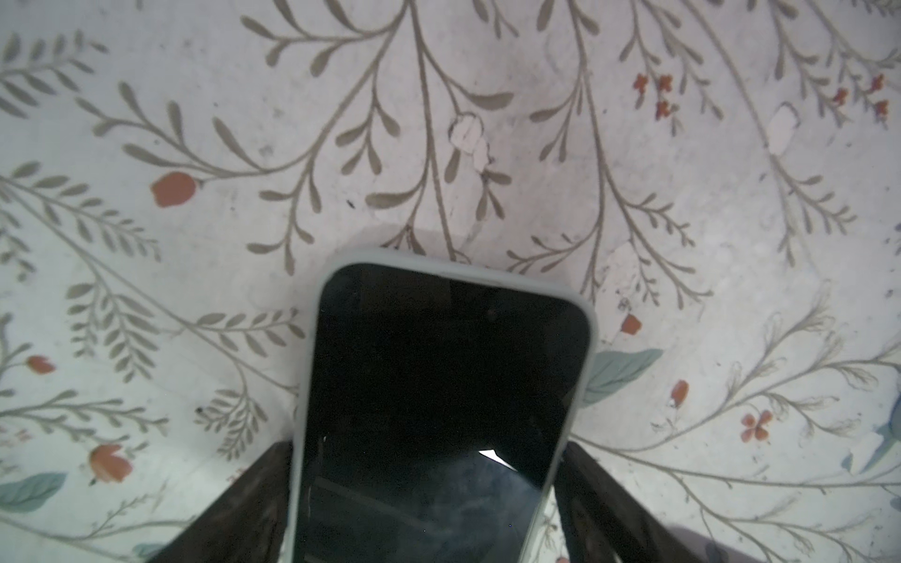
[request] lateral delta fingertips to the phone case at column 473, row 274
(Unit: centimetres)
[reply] right: 1.4 centimetres
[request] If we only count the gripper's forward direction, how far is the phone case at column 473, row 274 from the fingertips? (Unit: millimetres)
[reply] 12 millimetres
